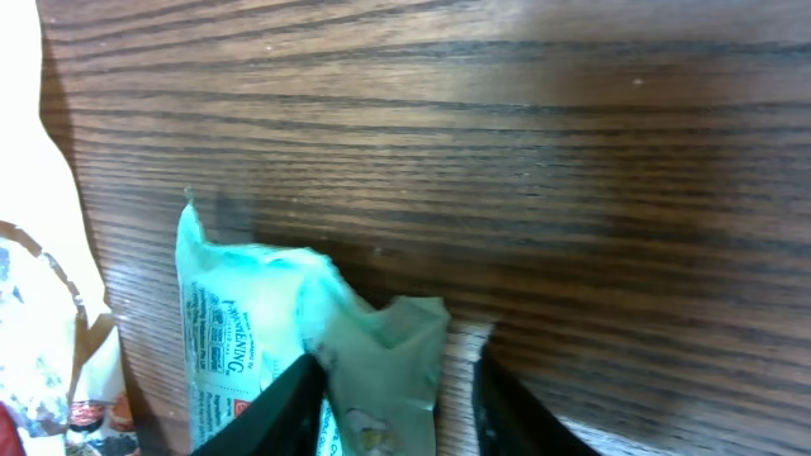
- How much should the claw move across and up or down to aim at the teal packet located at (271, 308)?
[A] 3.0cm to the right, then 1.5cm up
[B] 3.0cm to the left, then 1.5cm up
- B
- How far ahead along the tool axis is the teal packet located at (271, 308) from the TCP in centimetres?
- 0.6cm.
